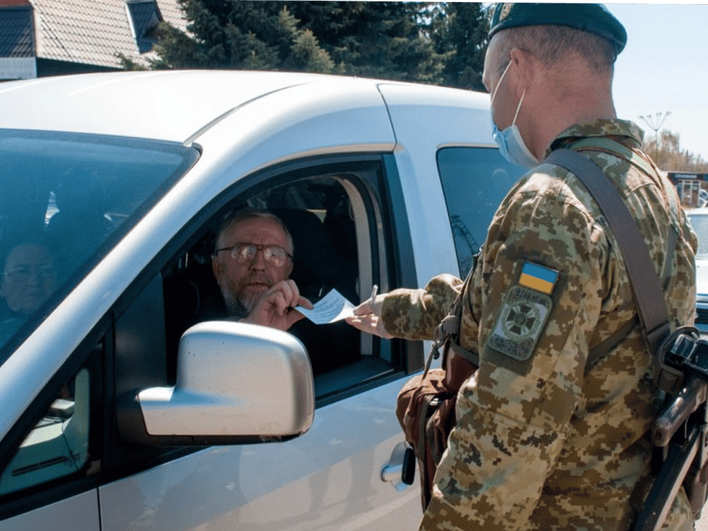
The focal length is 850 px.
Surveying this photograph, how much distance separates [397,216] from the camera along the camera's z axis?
8.11 feet

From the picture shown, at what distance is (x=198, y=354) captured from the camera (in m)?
1.59

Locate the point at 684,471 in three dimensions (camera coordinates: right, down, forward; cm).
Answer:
(66, 41, 166)

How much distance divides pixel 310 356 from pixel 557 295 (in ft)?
4.15

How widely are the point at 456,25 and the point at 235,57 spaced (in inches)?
308

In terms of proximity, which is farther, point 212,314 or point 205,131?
point 212,314

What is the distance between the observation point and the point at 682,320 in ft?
5.51

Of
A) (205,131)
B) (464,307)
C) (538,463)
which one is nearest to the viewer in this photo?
(538,463)

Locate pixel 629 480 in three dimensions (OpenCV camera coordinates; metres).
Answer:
(0.55, 0.43, 1.65)

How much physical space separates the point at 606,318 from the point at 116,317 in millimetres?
944

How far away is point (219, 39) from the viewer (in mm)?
16412

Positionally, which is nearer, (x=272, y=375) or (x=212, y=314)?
(x=272, y=375)

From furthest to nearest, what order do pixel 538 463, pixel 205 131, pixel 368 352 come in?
1. pixel 368 352
2. pixel 205 131
3. pixel 538 463

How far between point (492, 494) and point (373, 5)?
16747 mm

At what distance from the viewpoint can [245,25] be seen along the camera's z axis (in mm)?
16419

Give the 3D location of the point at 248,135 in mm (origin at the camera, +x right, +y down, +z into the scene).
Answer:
(-250, -308, 2026)

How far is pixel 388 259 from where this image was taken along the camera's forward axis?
2529 millimetres

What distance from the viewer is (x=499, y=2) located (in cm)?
190

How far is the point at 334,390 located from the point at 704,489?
962 mm

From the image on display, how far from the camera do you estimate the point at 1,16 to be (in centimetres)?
2739

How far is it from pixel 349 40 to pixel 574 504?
1645 cm

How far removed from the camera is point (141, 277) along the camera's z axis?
1.73 meters

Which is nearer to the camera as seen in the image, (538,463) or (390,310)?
(538,463)
